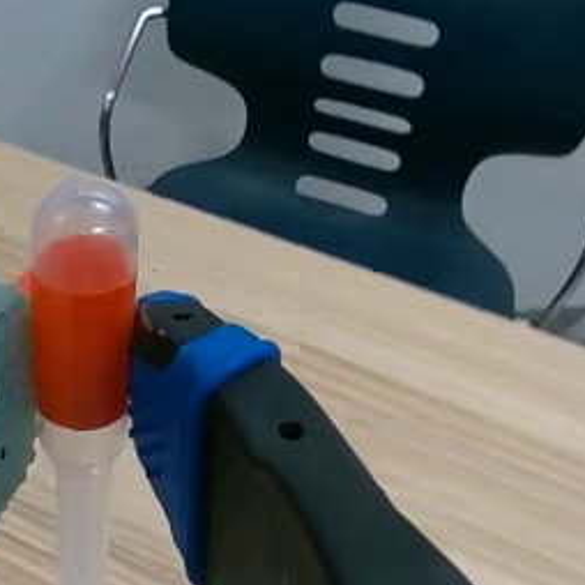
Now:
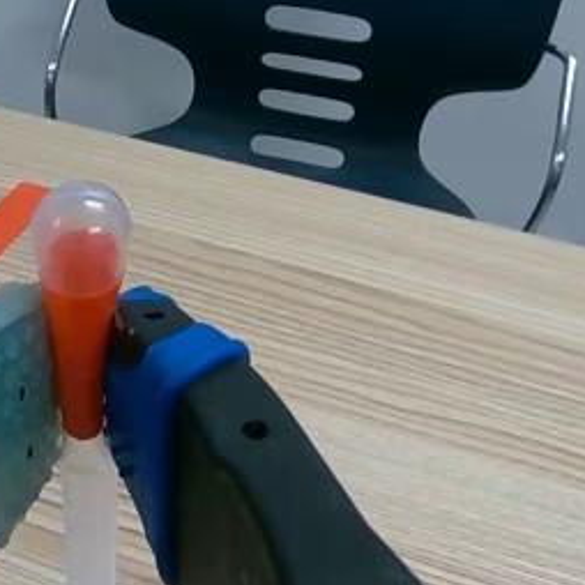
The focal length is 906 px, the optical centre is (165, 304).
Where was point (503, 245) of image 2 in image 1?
[512, 340]
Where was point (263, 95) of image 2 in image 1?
[313, 138]
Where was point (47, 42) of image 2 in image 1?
[106, 72]
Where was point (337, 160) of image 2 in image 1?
[380, 208]
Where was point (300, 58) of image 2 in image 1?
[352, 107]
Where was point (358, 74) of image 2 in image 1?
[407, 127]
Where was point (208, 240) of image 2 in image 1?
[232, 313]
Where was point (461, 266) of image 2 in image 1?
[468, 359]
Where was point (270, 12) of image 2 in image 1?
[326, 60]
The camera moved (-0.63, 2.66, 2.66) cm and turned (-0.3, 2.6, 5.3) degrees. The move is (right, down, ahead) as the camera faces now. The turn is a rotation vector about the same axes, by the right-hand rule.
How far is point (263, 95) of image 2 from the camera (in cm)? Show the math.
Same point in image 1: (313, 138)
Lens distortion: small
Without the rotation = (313, 138) rotated by (0.3, -2.6, -5.3) degrees = (255, 123)
Shift in y = 123 - 95 = 28 px
Pixels from centre = 123 - 304 = -181 px
Depth = (focal length · move down - pixels from centre · move ahead) / shift = (906 · 2.66 - (-181) · 2.66) / 28 = (2409.96 - (-481.46)) / 28 = 2891.42 / 28 = 103.3 cm
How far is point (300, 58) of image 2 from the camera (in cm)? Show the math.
Same point in image 1: (352, 107)
Lens distortion: small
Without the rotation = (352, 107) rotated by (0.3, -2.6, -5.3) degrees = (291, 89)
Shift in y = 89 - 58 = 31 px
Pixels from centre = 89 - 304 = -215 px
Depth = (focal length · move down - pixels from centre · move ahead) / shift = (906 · 2.66 - (-215) · 2.66) / 31 = (2409.96 - (-571.9)) / 31 = 2981.86 / 31 = 96.2 cm
